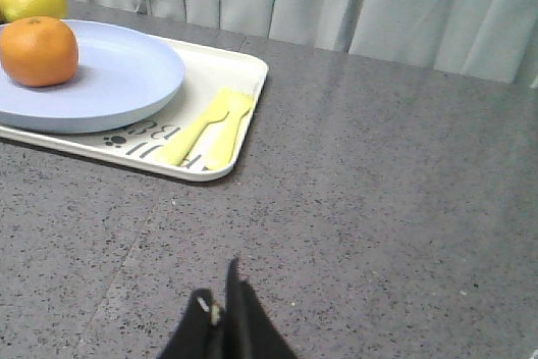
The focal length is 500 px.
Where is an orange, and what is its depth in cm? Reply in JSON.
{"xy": [37, 46], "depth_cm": 45.4}
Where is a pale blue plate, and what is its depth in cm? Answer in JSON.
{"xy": [129, 77], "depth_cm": 54.5}
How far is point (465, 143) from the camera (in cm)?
51.5
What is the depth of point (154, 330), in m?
0.29
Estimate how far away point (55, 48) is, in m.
0.46
